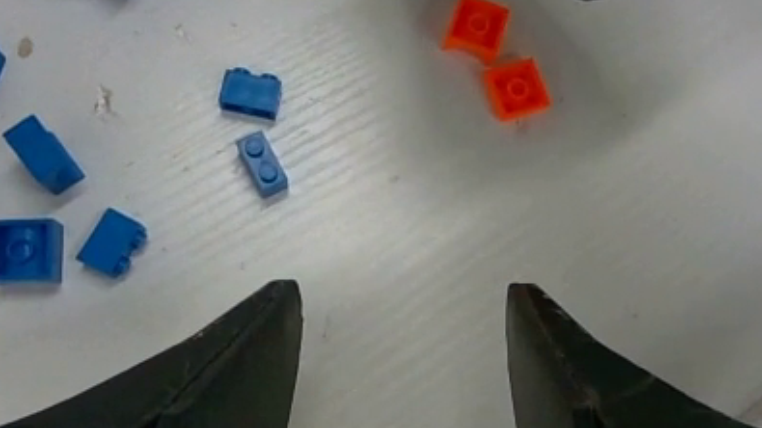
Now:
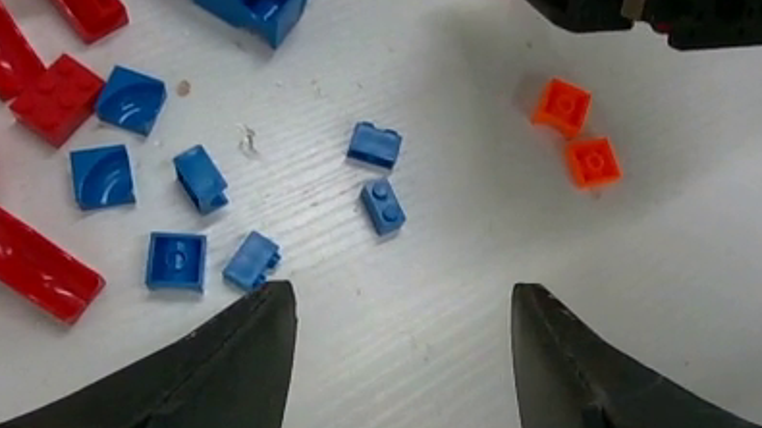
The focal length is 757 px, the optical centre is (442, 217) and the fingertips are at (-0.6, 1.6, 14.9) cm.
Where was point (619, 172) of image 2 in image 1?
[548, 98]
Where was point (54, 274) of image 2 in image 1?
out of view
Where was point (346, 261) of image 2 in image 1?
[225, 232]
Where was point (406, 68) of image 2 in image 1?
out of view
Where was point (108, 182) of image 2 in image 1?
out of view
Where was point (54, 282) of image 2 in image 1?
out of view
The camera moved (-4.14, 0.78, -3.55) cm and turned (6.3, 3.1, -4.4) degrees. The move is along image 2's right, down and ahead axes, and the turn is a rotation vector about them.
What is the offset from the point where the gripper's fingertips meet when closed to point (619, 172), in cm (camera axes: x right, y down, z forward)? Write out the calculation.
Same point in image 1: (548, 98)
Lens distortion: small
Without the rotation = (548, 98) rotated by (-6.3, -3.1, 4.4) degrees = (511, 189)
Disparity in x = 511 − 619 = -108 px
Pixels from centre = 511 − 442 = 69 px
Depth = (focal length × move right − pixels from centre × move ahead) / disparity = (757 × (-4.14) − 69 × (-3.55)) / (-108) = (-3133.98 − (-244.95)) / (-108) = -2889.03 / (-108) = 26.8 cm
Right of the camera = (x − centre x) × depth / focal length = (619 − 442) × 26.8 / 757 = 6.3 cm
Down from the camera = (y − centre y) × depth / focal length = (172 − 217) × 26.8 / 757 = -1.6 cm
Offset = (right, down, depth) − fingertips = (6.3, -1.6, 26.8) − (-0.6, 1.6, 14.9) = (6.9, -3.2, 11.9) cm
Would the fingertips close on that exact spot? no
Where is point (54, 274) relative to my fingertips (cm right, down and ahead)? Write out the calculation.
Same point in image 1: out of view, so can't triangulate
Estimated depth ≈ 20.8 cm
Right of the camera = (x − centre x) × depth / focal length = (54 − 442) × 20.8 / 757 = -10.7 cm
Down from the camera = (y − centre y) × depth / focal length = (274 − 217) × 20.8 / 757 = 1.6 cm
Offset = (right, down, depth) − fingertips = (-10.7, 1.6, 20.8) − (-0.6, 1.6, 14.9) = (-10.1, 0.0, 5.9) cm
Would the fingertips close on that exact spot? no
